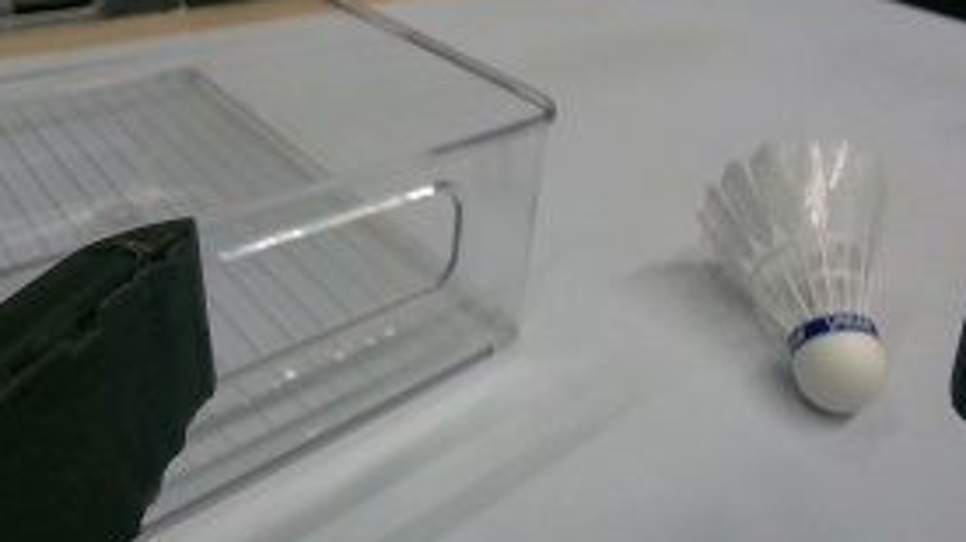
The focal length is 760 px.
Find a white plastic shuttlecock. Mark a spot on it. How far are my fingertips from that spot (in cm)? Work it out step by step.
Where the fingertips would meet: pixel (575, 274), depth: about 11.4 cm
White plastic shuttlecock: pixel (792, 215), depth: about 23.8 cm
Ahead = object depth - fingertip depth = 23.8 - 11.4 = 12.4 cm
Right of the fingertips: about 7.9 cm
Down from the fingertips: about -1.0 cm
Distance = sqrt(ahead^2 + right^2 + down^2) = sqrt(12.4^2 + 7.9^2 + (-1.0)^2) = 14.7 cm
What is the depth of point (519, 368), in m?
0.227
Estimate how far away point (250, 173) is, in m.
0.308
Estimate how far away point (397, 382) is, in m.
0.212
